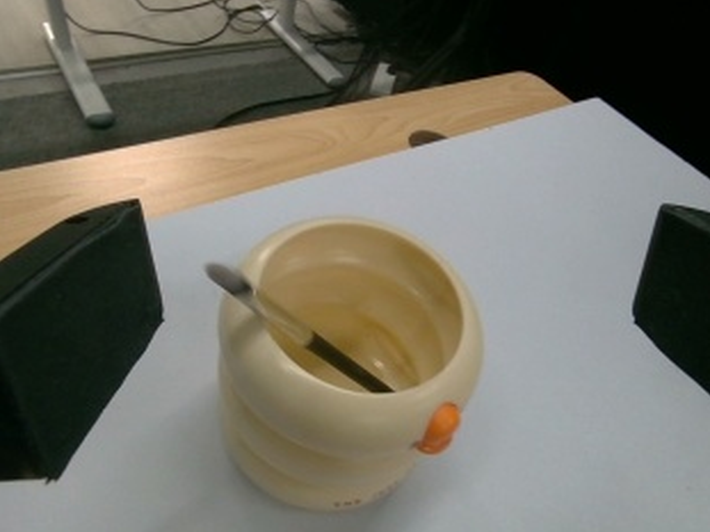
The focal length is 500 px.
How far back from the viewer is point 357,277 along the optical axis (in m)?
0.237

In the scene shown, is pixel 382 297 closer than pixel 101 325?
No

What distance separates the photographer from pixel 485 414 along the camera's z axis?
0.276m

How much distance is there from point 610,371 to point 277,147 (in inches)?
12.14

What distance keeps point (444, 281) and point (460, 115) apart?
37.4 centimetres

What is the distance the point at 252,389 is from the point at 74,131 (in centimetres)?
142.6

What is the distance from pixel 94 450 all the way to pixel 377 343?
140mm

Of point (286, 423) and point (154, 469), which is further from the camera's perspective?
point (154, 469)

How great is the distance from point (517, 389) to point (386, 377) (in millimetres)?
89

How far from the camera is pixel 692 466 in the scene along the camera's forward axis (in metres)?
0.283

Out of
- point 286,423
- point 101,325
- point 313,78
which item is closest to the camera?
point 101,325

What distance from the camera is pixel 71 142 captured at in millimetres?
1306

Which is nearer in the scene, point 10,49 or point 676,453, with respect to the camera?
point 676,453

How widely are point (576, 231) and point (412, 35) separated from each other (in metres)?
1.641

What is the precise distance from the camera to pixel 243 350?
0.555ft

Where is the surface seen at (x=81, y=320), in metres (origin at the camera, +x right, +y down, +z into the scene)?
(-0.038, 0.008, 0.070)

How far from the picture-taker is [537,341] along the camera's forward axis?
1.048 feet

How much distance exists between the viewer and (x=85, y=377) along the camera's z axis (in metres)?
0.070

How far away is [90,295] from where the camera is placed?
0.072 m

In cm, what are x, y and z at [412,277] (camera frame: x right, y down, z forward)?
(2.6, 0.5, 22.5)

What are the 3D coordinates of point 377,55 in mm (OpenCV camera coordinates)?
(92, -832, 1961)

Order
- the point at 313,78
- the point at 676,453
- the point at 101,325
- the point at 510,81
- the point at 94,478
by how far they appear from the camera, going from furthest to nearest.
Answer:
the point at 313,78 > the point at 510,81 > the point at 676,453 > the point at 94,478 > the point at 101,325

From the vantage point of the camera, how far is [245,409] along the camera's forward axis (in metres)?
0.182
